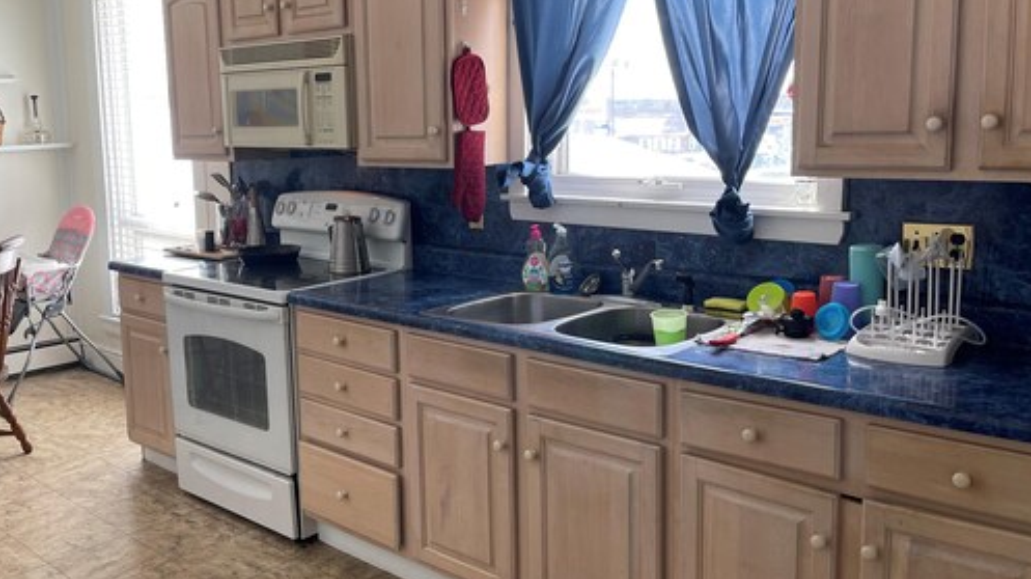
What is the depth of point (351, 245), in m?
3.712
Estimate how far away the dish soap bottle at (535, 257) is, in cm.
322.1
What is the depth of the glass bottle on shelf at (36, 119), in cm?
589.5
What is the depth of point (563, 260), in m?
3.199
